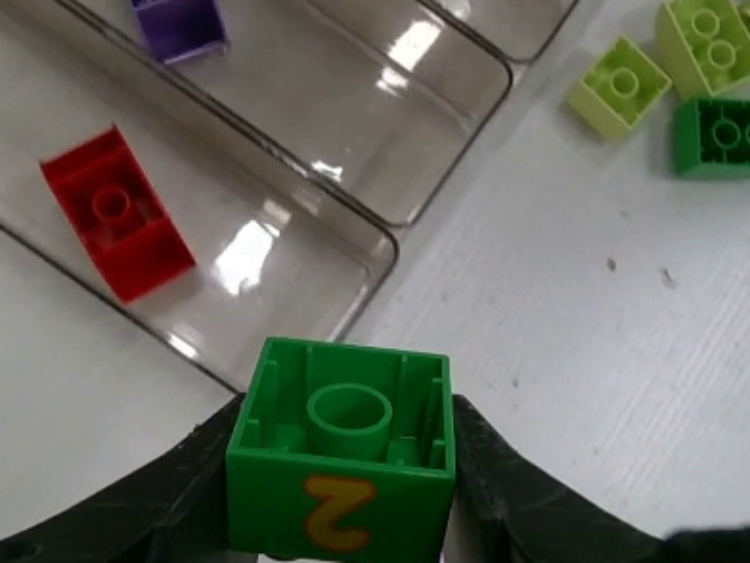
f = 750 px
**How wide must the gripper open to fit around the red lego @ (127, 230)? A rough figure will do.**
3cm

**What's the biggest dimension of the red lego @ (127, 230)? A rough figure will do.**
6cm

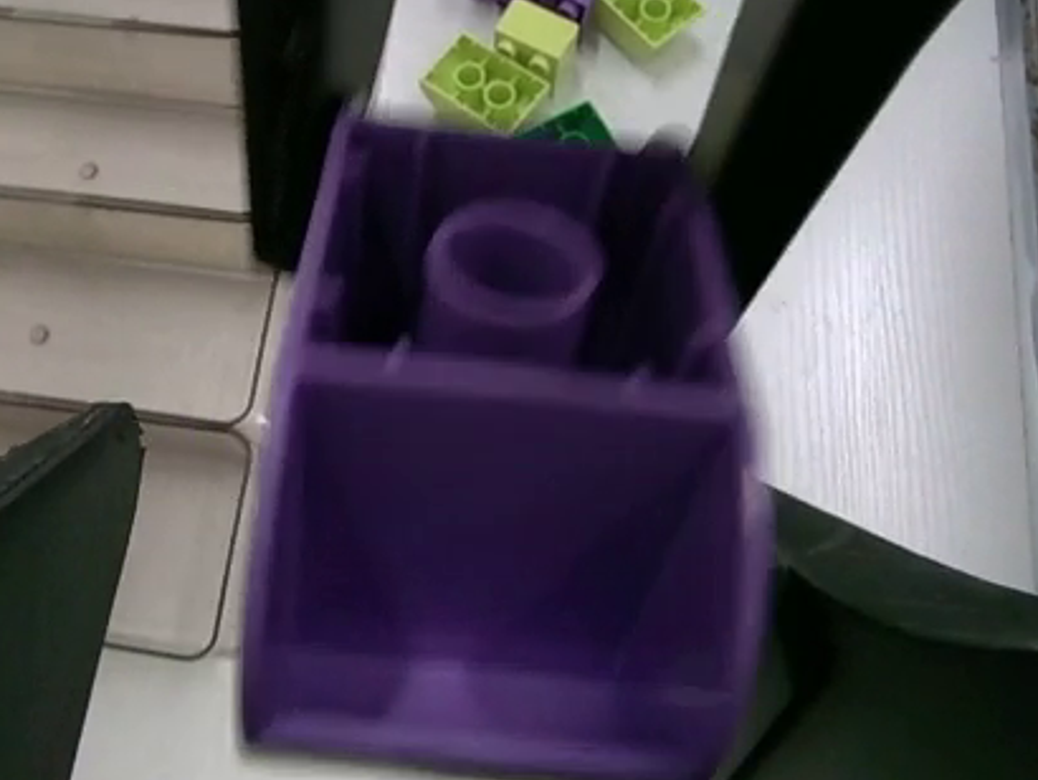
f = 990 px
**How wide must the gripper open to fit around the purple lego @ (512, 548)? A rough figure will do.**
3cm

